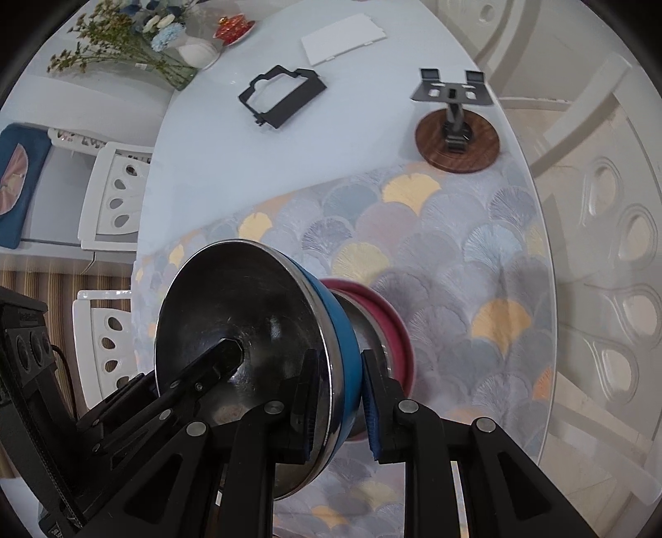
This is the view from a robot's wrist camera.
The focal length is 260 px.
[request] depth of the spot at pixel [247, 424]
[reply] 6.9 cm
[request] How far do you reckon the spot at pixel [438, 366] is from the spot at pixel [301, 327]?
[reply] 13.5 cm
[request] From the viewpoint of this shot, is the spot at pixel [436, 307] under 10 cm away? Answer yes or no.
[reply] No
